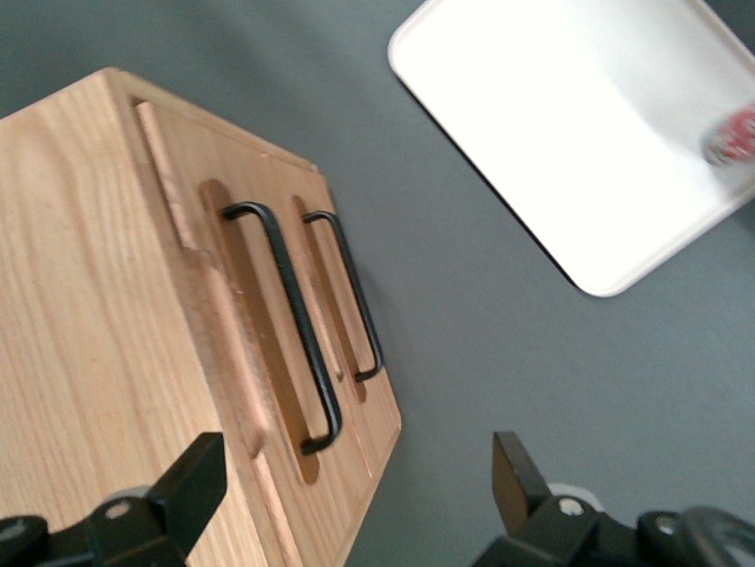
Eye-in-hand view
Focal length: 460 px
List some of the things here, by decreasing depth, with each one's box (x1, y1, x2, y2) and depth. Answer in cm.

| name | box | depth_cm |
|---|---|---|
| white tray | [389, 0, 755, 296] | 49.1 |
| wooden cabinet | [0, 70, 400, 567] | 23.9 |

